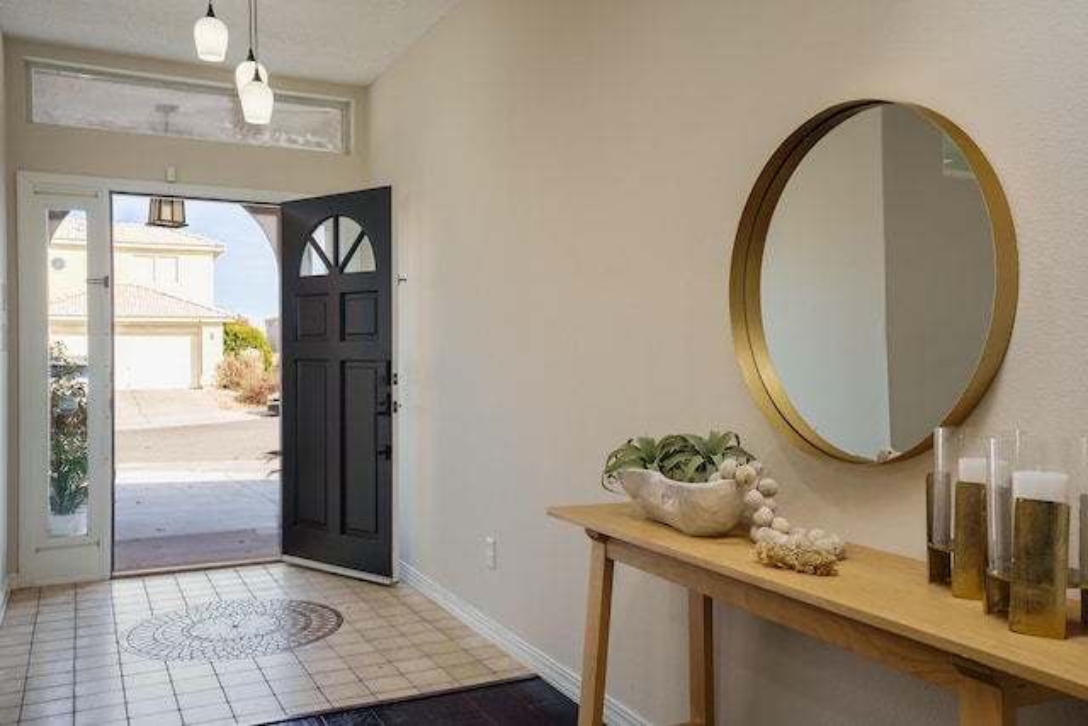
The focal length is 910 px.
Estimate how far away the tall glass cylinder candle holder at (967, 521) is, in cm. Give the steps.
Edge pixels: (967, 442), (965, 600)
Real size ~ 24.8 cm
Size in the image = sqrt((967 - 965)**2 + (600 - 442)**2) = 158 px
Distance from the camera = focal length * real size / size in the image = 910 * 24.8 / 158 = 142.8 cm
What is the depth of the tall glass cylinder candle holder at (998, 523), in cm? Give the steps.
Edge pixels: (1003, 432), (994, 613)
Real size ~ 26.7 cm
Size in the image = sqrt((1003 - 994)**2 + (613 - 432)**2) = 181 px
Distance from the camera = focal length * real size / size in the image = 910 * 26.7 / 181 = 134.2 cm
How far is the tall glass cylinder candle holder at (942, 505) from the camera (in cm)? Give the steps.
Edge pixels: (945, 426), (934, 583)
Real size ~ 26.5 cm
Size in the image = sqrt((945 - 934)**2 + (583 - 426)**2) = 157 px
Distance from the camera = focal length * real size / size in the image = 910 * 26.5 / 157 = 153.6 cm
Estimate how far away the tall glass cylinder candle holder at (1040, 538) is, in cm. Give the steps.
Edge pixels: (1042, 438), (1037, 637)
Real size ~ 27.5 cm
Size in the image = sqrt((1042 - 1037)**2 + (637 - 438)**2) = 199 px
Distance from the camera = focal length * real size / size in the image = 910 * 27.5 / 199 = 125.8 cm
